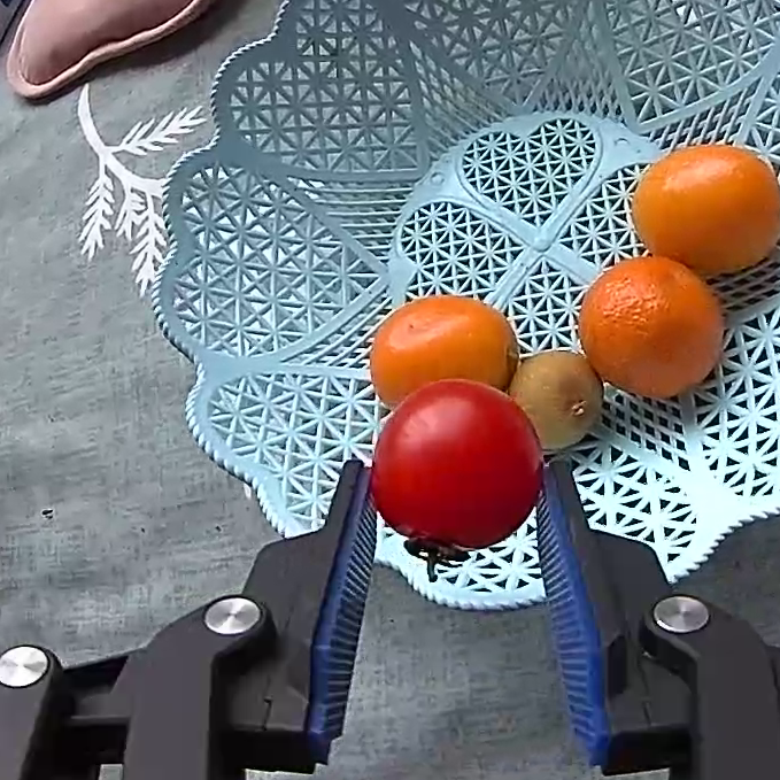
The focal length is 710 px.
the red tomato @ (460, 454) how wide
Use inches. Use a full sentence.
The width of the red tomato @ (460, 454) is 1.1in.
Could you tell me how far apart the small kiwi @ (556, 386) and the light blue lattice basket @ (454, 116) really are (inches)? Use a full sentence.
The real-world distance between the small kiwi @ (556, 386) and the light blue lattice basket @ (454, 116) is approximately 4.5in.
